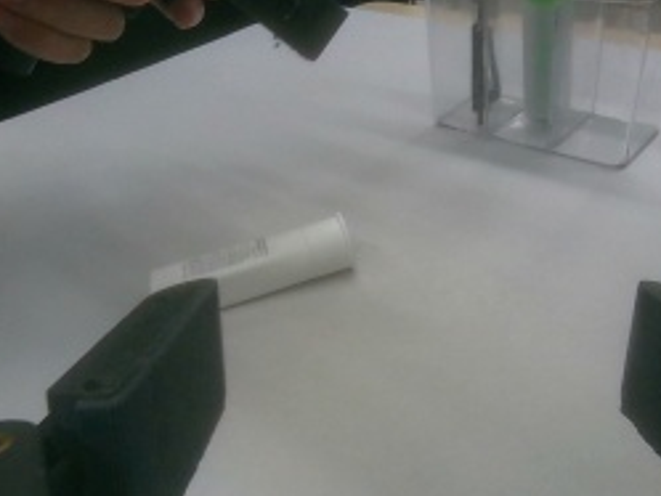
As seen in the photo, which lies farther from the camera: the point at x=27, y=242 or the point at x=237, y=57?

The point at x=237, y=57

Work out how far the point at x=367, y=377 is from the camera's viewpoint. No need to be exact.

22 cm

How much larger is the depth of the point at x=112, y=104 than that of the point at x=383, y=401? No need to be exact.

29 cm

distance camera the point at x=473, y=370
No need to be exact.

21 cm

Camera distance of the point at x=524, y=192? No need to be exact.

30 cm

